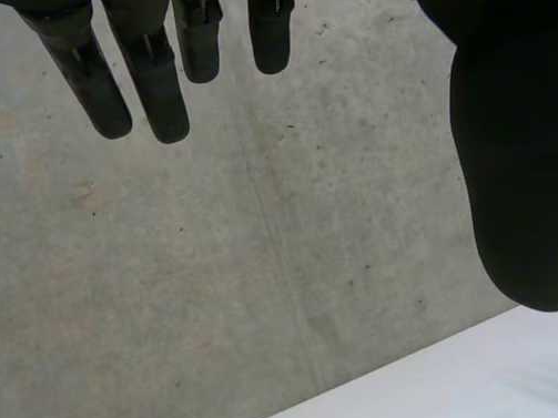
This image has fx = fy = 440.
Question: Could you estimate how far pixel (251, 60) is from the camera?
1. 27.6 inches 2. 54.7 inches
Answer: 1

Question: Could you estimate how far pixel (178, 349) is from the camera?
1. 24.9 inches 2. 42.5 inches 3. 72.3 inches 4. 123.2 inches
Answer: 1

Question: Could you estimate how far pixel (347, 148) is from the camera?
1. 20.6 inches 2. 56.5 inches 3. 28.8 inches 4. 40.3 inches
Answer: 3

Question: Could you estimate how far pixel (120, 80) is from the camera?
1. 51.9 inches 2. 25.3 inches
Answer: 2

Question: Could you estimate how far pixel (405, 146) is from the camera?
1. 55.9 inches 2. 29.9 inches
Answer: 2

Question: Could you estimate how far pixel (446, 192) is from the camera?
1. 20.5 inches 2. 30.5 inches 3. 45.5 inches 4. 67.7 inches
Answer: 2

